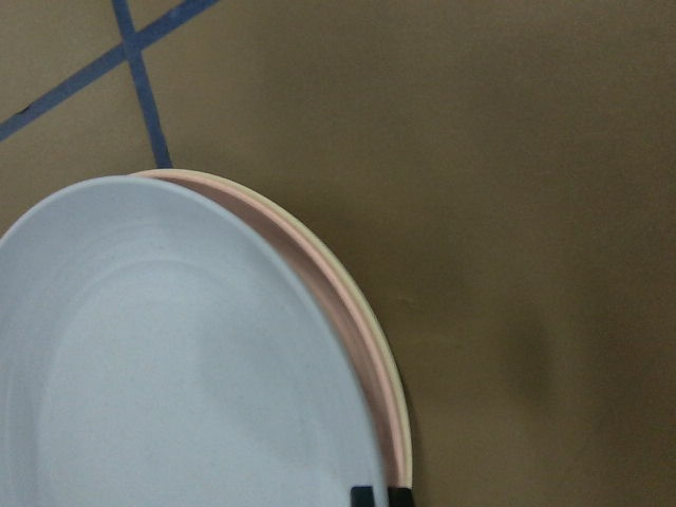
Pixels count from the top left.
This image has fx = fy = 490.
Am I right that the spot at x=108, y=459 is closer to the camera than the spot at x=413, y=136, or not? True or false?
false
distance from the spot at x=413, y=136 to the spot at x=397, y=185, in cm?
2.0 centimetres
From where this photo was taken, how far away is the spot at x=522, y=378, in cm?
18.1 centimetres
